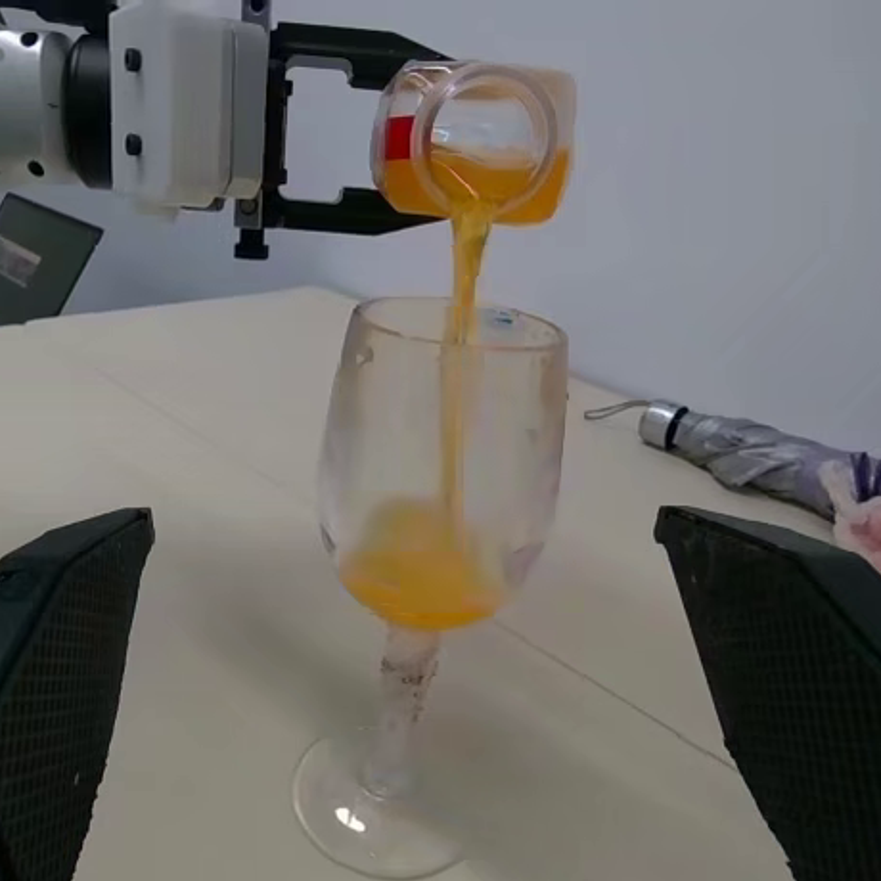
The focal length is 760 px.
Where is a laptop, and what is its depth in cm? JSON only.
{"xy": [35, 249], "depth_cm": 112.6}
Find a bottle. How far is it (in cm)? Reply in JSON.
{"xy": [468, 133], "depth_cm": 21.3}
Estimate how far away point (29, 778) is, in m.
0.065
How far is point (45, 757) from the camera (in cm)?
6.8
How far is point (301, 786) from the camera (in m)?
0.272
